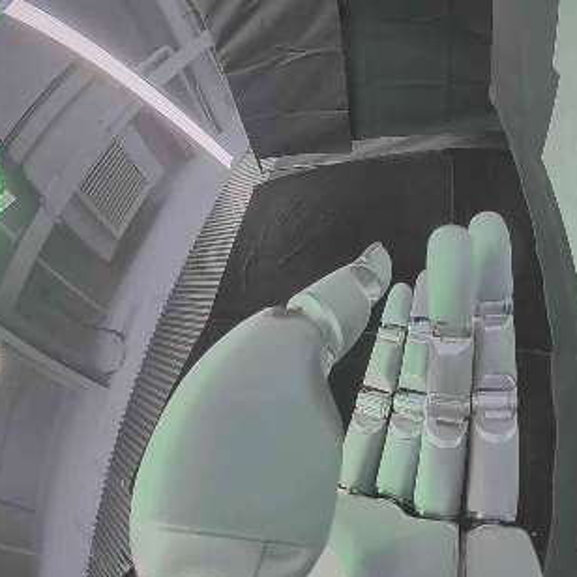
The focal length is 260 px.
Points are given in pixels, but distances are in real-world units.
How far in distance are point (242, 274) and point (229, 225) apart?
1.390 feet

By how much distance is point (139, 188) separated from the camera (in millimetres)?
1927

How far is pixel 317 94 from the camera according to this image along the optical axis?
1.11 m

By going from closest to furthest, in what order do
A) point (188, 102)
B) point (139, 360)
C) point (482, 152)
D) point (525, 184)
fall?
point (525, 184), point (482, 152), point (139, 360), point (188, 102)

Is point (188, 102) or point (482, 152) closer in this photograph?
point (482, 152)

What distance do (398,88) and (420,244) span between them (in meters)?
0.59

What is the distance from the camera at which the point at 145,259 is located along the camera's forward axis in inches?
69.81

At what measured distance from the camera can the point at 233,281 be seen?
123.2cm

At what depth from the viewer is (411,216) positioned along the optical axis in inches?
35.55

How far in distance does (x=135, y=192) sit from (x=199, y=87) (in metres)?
1.29

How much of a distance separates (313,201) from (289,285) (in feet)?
1.34

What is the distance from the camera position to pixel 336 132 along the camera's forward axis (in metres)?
1.22

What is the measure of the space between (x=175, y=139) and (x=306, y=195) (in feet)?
5.86

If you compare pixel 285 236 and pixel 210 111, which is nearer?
pixel 285 236

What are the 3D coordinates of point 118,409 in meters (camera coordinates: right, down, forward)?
(-0.950, 0.480, 1.176)

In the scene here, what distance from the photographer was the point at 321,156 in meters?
1.44

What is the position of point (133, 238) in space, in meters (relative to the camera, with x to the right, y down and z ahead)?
(-1.264, -0.362, 1.918)

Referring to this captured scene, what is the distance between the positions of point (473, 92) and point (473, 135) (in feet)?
0.58

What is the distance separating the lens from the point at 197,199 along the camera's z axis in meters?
1.98

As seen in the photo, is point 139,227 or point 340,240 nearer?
point 340,240

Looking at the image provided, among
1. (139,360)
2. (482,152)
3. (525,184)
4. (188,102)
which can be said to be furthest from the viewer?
(188,102)

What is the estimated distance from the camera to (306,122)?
1255 mm

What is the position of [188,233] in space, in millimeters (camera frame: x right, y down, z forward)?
(-712, -328, 1766)
